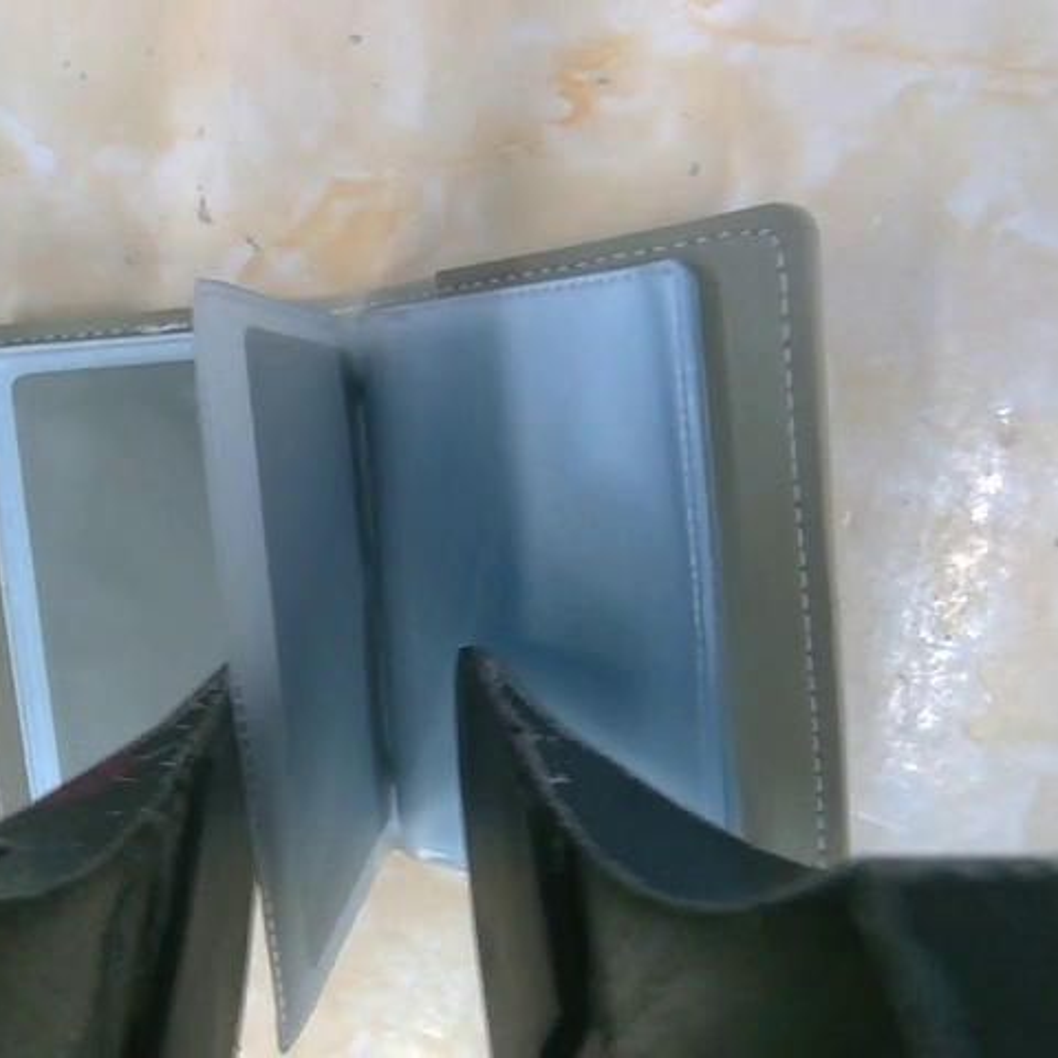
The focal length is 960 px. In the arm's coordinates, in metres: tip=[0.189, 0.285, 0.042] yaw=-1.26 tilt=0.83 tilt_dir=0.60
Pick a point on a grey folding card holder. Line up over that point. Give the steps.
Grey folding card holder: at (307, 494)
Going straight down, the gripper lands at: (398, 643)
Offset right in the image ≈ -0.007 m
Offset up in the image ≈ 0.026 m
Image right, in the arm's axes = (cos(yaw), sin(yaw)) = (cos(-1.26), sin(-1.26)) = (0.306, -0.952)
Image up, in the arm's axes = (-sin(yaw), cos(yaw)) = (0.952, 0.306)
Move = offset right × image right + offset up × image up = -0.007 × (0.306, -0.952) + 0.026 × (0.952, 0.306) = (0.023, 0.015) m
New position = tip + move = (0.189, 0.285) + (0.023, 0.015) = (0.212, 0.300) m
Distance to move = √(0.023² + 0.015²) = 0.027 m
Lined up to begin with (within 0.02 m)? 0.027 ≥ 0.02, so no
